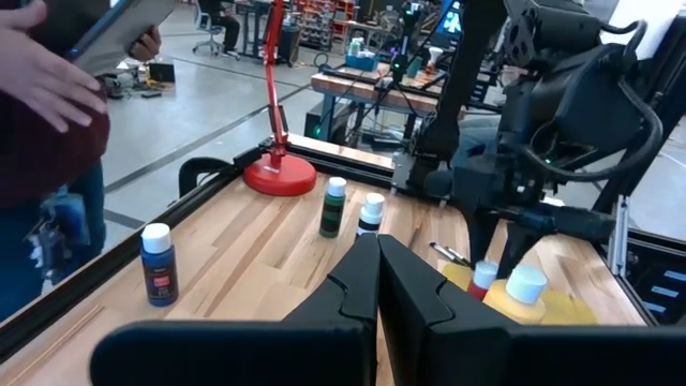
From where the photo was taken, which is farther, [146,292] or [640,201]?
[640,201]

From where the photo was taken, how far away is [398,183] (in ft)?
2.560

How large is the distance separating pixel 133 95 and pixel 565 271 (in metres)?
4.630

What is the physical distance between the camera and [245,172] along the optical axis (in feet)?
2.311

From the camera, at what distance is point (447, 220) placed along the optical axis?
0.719 m

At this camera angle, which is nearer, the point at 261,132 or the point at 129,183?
the point at 129,183

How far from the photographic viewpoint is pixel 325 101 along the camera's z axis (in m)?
2.033

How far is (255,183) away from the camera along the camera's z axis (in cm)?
68.5

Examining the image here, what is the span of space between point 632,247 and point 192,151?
121.72 inches

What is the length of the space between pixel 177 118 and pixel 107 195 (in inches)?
63.85

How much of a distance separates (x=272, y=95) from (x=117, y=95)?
4.121 m

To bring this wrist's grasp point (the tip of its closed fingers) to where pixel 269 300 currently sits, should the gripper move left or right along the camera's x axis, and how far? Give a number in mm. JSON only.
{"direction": "left", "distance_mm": 109}

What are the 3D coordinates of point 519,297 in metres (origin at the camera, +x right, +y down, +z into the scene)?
(0.152, 0.088, 0.301)

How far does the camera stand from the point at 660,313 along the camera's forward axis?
760mm

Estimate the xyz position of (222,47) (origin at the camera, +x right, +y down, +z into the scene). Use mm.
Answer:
(-2084, -2528, 5857)

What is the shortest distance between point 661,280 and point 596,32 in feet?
2.239

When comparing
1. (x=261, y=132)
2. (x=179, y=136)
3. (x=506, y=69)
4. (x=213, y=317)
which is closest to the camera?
(x=506, y=69)

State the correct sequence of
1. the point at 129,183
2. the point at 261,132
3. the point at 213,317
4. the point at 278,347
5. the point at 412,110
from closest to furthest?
the point at 278,347 → the point at 213,317 → the point at 412,110 → the point at 129,183 → the point at 261,132

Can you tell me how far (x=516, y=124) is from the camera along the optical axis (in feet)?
1.112

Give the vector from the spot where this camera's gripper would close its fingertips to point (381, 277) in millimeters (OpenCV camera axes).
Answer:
(-1, 1, -24)

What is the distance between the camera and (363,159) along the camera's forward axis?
0.907 m

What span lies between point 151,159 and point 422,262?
3.205m

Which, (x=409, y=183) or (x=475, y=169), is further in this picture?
(x=409, y=183)

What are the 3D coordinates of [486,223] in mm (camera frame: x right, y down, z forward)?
(159, 30, 391)

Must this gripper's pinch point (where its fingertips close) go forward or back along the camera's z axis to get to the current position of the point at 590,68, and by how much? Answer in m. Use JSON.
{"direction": "forward", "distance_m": 0.157}

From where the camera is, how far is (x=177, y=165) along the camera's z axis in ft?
9.241

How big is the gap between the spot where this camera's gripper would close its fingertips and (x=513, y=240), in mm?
298
